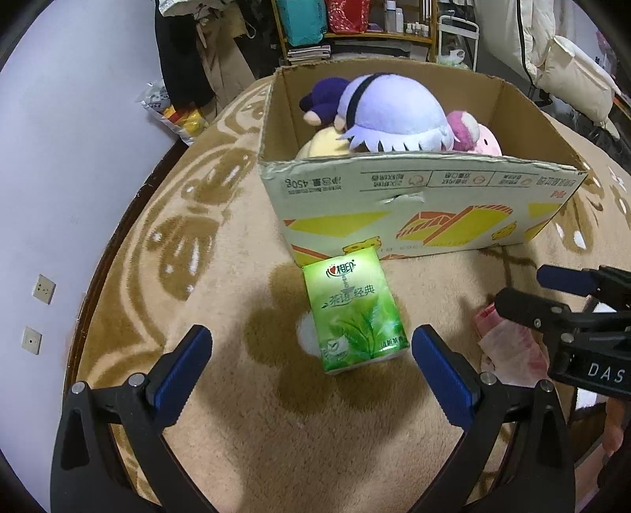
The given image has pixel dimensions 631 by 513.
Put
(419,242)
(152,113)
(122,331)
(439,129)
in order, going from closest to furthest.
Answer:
(439,129)
(419,242)
(122,331)
(152,113)

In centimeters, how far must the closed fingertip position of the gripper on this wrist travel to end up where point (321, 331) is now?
1.6

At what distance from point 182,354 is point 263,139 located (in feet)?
0.334

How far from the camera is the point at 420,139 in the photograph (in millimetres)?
103

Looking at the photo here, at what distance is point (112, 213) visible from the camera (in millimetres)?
765

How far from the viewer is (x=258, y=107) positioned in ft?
1.198

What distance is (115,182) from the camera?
0.739 meters

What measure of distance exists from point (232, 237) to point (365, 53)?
1.130 metres

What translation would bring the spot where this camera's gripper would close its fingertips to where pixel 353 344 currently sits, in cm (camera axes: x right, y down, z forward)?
(2.4, 1.5, 0.2)

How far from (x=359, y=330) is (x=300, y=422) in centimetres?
7.6

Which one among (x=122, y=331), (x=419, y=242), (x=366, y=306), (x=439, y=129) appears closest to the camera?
(x=439, y=129)

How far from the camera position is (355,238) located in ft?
0.505

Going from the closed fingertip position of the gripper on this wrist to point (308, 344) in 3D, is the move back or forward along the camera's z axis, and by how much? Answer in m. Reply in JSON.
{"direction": "forward", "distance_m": 0.032}

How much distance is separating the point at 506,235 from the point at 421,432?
17.1 centimetres

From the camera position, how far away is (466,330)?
15.3cm

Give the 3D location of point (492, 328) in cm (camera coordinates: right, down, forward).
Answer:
(12.9, 5.1, 13.4)

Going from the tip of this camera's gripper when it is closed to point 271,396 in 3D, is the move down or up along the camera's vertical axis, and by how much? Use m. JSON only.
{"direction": "down", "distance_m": 0.060}

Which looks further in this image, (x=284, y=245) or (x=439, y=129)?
(x=284, y=245)

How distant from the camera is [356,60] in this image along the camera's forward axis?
0.156 m

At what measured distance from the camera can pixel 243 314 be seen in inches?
7.05

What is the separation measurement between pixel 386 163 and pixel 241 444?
19.1 cm

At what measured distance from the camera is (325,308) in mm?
148

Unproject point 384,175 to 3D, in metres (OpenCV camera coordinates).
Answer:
(0.033, -0.038, 0.103)

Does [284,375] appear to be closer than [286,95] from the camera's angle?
Yes

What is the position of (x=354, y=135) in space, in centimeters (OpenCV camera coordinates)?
(2.2, -6.3, 11.3)

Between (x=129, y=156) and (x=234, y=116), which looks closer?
(x=234, y=116)

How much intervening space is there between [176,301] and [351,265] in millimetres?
165
